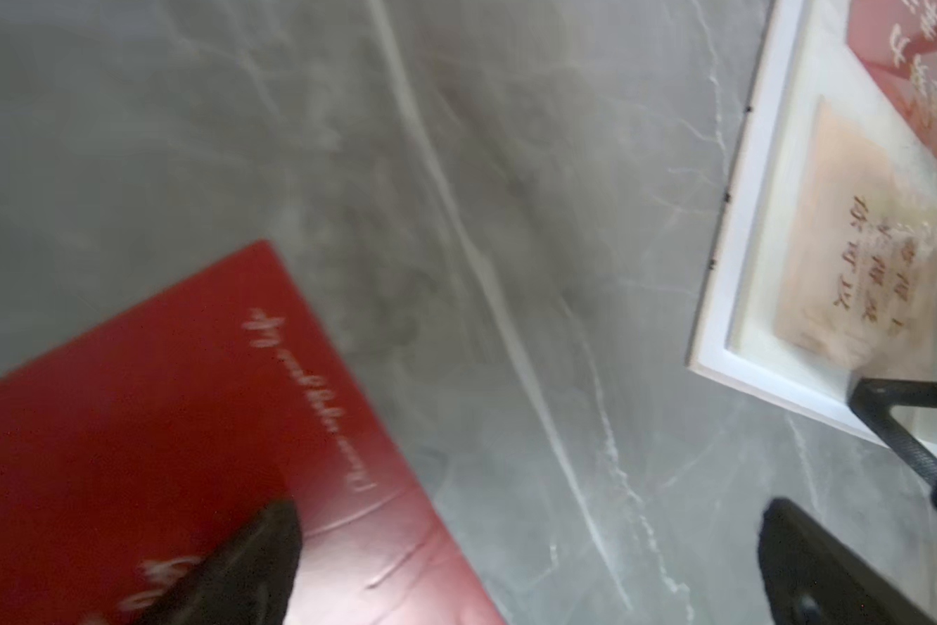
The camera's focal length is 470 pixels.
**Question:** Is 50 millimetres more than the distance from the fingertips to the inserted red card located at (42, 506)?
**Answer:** no

